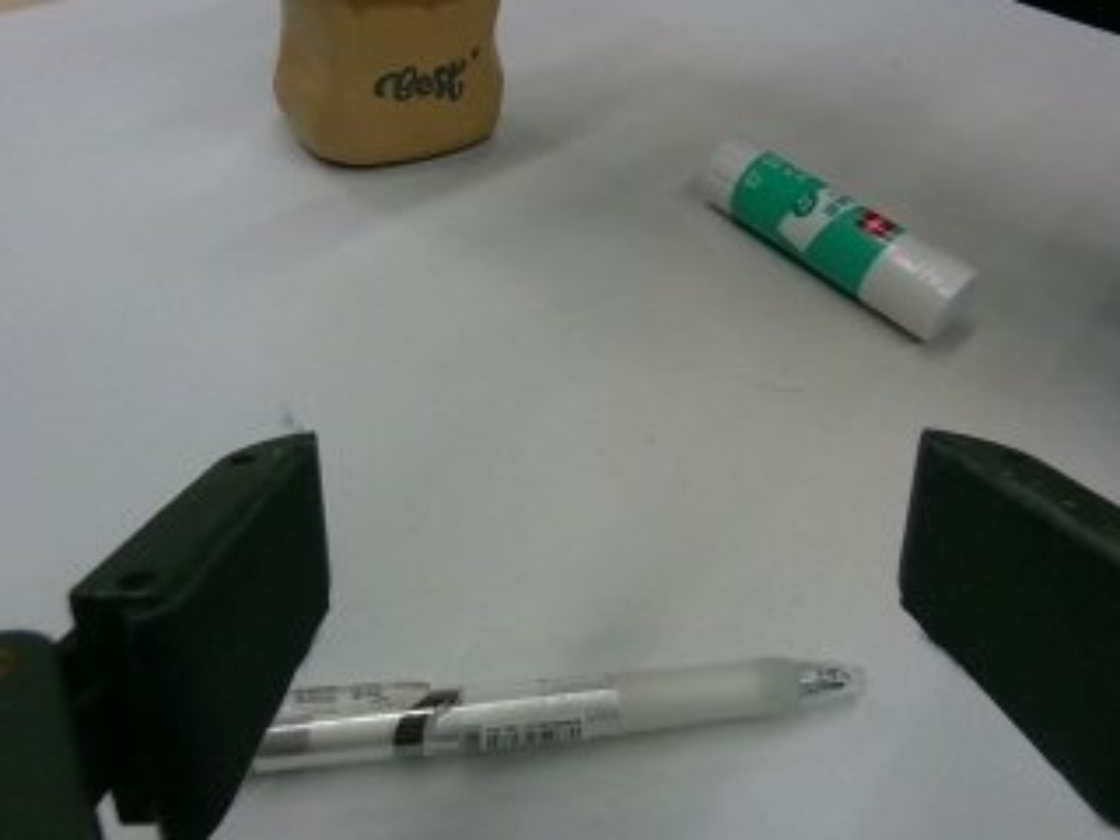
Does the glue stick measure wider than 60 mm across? no
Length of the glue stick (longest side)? 99 mm
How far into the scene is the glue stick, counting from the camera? 244 mm
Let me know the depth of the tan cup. 255 mm
